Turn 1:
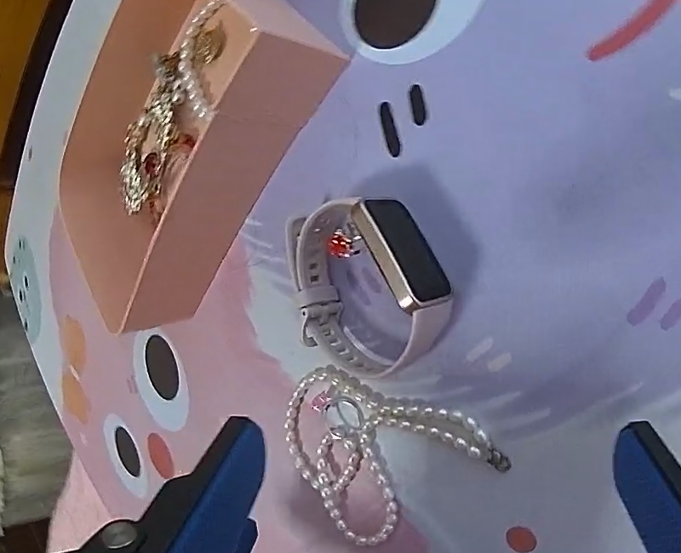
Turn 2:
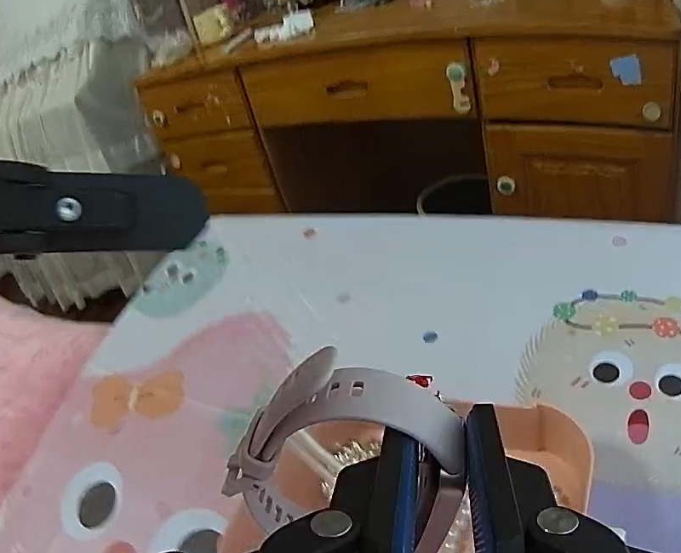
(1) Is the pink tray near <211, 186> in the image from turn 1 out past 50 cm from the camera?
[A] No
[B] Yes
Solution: [A] No
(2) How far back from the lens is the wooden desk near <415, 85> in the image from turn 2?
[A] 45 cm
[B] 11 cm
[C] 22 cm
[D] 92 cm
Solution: [D] 92 cm
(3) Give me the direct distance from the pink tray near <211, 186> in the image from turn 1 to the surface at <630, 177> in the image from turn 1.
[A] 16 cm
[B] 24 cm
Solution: [A] 16 cm
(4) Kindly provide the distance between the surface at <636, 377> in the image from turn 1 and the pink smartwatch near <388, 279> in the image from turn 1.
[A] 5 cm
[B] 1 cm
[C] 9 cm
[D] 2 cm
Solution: [C] 9 cm
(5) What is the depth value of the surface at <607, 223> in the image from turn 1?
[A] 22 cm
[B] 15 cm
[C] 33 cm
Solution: [B] 15 cm
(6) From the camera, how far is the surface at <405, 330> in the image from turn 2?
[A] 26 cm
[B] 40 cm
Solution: [B] 40 cm
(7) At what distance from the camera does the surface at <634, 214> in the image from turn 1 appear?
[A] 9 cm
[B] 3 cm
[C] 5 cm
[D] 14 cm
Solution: [D] 14 cm
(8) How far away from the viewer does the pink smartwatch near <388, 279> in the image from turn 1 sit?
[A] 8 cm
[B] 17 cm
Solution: [B] 17 cm
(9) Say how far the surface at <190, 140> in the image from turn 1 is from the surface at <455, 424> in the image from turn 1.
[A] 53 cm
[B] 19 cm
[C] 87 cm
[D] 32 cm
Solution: [B] 19 cm
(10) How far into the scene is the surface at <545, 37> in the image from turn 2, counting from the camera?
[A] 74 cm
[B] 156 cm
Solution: [A] 74 cm
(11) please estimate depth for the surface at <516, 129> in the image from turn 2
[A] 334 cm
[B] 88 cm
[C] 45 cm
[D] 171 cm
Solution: [B] 88 cm
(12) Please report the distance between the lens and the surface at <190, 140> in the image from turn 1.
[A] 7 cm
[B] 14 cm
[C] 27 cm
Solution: [C] 27 cm
